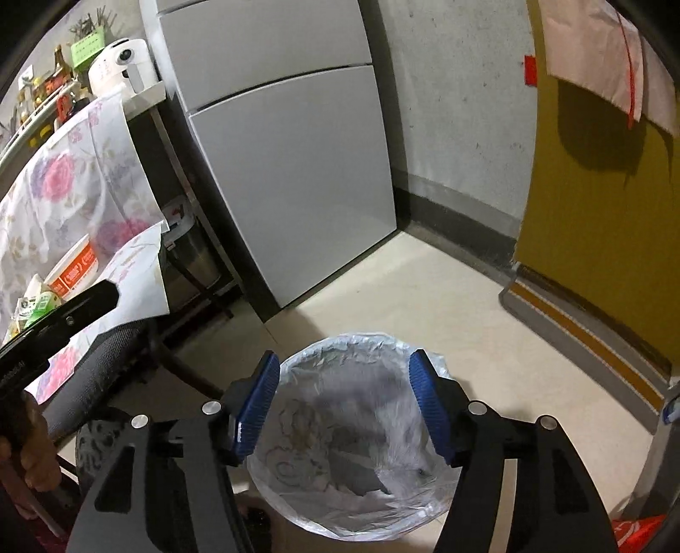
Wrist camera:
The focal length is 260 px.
How much distance separates the camera from the spot at pixel (x=406, y=171) (meters)? Answer: approx. 0.828 m
The spot at pixel (x=252, y=113) is how far from the camera (meters)? Answer: approx. 0.434 m
How far into the scene is the spot at pixel (x=251, y=208), counting from the camera (meters)? Answer: approx. 0.557 m
The spot at pixel (x=257, y=220) is how far from the camera (meters)? Answer: approx. 0.584 m
Camera distance of the spot at pixel (x=412, y=435) (meters)? Answer: approx. 0.349 m
i need the depth for the spot at pixel (x=479, y=203)
Use meters. Answer: approx. 0.675 m
